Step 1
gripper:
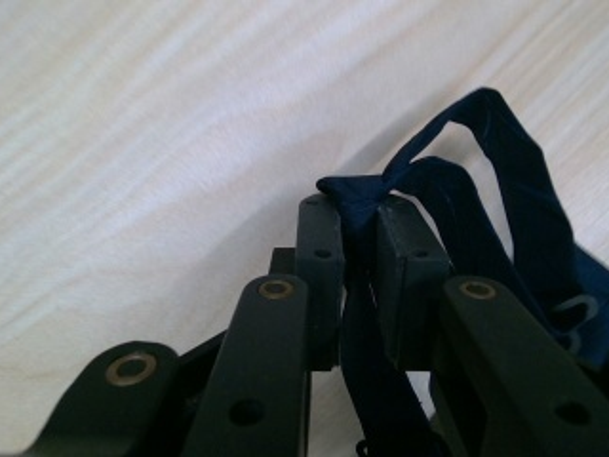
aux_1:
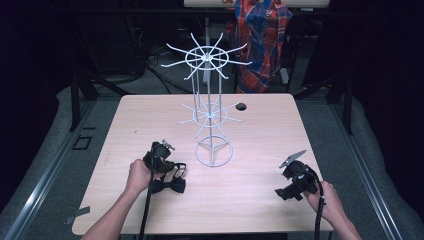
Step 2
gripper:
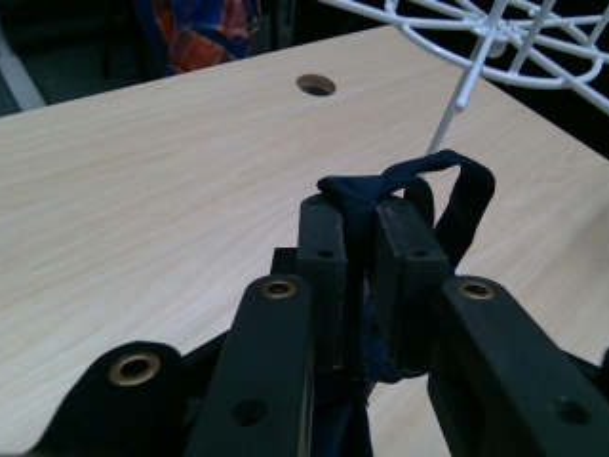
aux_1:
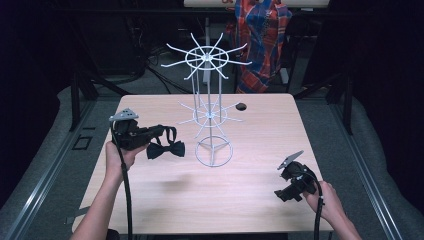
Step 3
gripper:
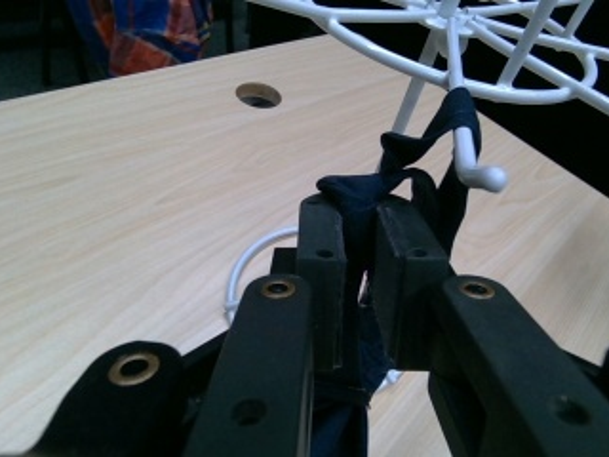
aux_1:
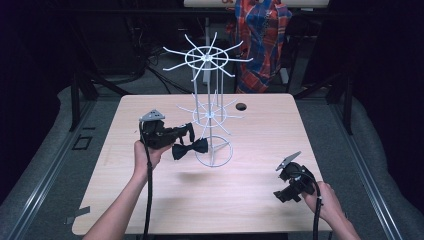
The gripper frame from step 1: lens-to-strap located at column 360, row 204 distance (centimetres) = 10
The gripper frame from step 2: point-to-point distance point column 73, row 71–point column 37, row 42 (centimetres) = 22
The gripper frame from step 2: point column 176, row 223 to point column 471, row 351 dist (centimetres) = 30
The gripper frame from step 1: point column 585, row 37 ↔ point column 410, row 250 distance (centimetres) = 10
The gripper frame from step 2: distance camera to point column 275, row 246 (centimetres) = 34
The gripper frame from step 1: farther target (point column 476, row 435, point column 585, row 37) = point column 585, row 37
